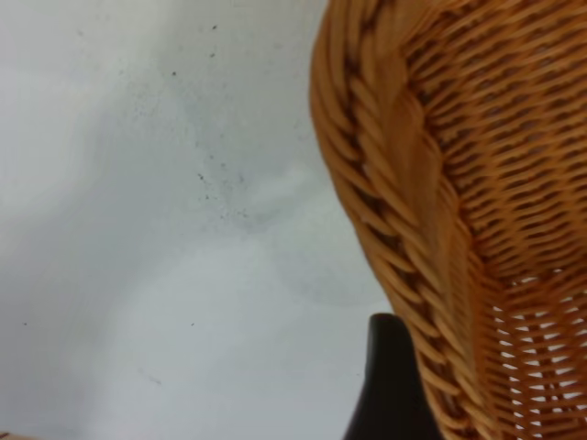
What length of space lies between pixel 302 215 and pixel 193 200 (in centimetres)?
4.3

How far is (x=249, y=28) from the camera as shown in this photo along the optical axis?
192mm

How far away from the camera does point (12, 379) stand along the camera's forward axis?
0.804ft

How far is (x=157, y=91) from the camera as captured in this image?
0.648ft

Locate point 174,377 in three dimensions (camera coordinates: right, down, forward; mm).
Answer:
(-56, 68, 253)

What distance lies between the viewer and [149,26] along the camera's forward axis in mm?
188

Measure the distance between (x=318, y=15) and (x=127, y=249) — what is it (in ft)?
0.377

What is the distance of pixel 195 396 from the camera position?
259 millimetres

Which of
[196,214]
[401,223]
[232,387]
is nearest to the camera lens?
[401,223]

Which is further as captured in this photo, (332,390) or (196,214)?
(332,390)

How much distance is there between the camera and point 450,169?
20.2cm

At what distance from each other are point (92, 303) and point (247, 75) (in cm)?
11.4

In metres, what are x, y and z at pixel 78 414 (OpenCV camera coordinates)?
(-0.100, 0.086, 0.257)

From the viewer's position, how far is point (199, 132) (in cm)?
20.5

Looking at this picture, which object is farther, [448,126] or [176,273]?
[176,273]

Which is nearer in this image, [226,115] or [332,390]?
[226,115]

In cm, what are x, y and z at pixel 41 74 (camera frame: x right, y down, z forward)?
(-8.7, -5.1, 19.2)

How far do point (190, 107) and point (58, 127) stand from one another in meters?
0.047

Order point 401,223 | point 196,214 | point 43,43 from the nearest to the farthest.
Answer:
point 401,223 → point 43,43 → point 196,214

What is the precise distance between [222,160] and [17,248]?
8.7 centimetres

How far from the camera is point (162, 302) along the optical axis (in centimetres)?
23.5

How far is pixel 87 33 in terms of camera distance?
18.8 cm

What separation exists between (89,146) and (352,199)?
0.110 meters
